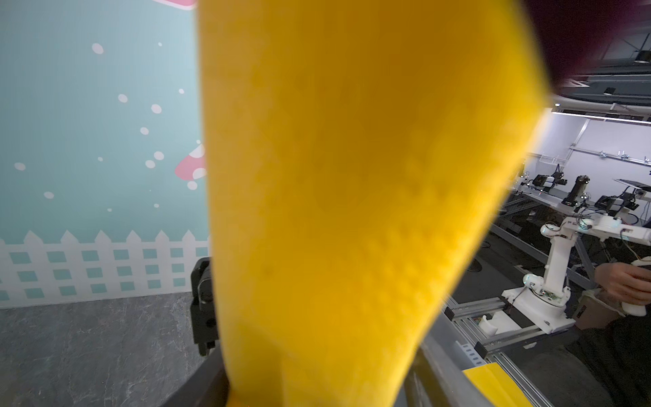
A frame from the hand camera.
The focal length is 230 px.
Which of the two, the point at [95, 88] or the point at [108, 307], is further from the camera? point at [108, 307]
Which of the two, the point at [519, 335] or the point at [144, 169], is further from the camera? point at [519, 335]
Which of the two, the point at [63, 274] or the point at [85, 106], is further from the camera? point at [63, 274]
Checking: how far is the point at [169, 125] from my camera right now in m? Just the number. 0.503
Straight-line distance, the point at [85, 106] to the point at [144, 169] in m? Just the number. 0.143
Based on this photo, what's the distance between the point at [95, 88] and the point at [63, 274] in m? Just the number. 0.436
